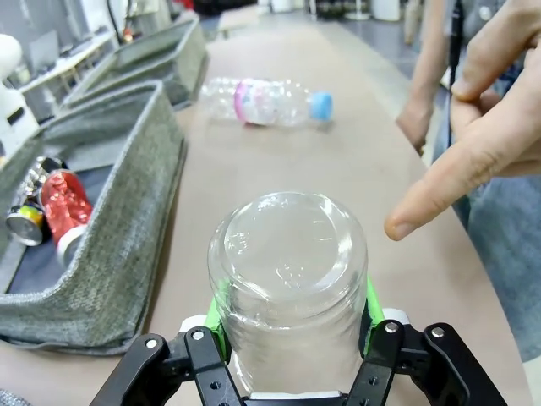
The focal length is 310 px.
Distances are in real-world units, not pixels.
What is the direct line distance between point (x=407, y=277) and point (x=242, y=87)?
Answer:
About 27.1 cm.
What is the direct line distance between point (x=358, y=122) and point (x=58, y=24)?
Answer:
About 500.1 cm.
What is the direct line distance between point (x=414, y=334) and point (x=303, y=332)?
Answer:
About 4.3 cm.
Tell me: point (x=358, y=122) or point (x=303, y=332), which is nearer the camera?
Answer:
Point (x=303, y=332).
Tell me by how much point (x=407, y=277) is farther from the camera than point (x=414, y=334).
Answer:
About 10.0 cm.
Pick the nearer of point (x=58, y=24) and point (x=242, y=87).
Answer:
Point (x=242, y=87).
